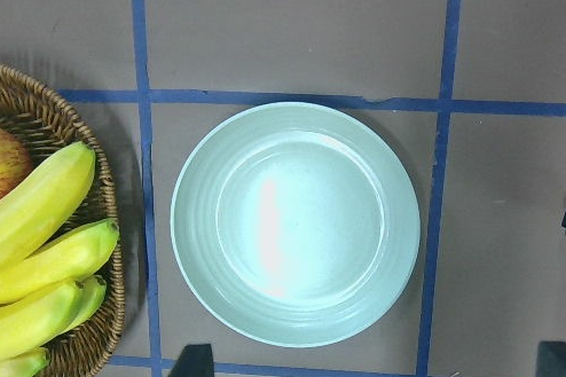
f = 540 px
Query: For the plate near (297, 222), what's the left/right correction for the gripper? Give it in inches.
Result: 1.9in left
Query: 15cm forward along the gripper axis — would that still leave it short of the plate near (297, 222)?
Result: yes
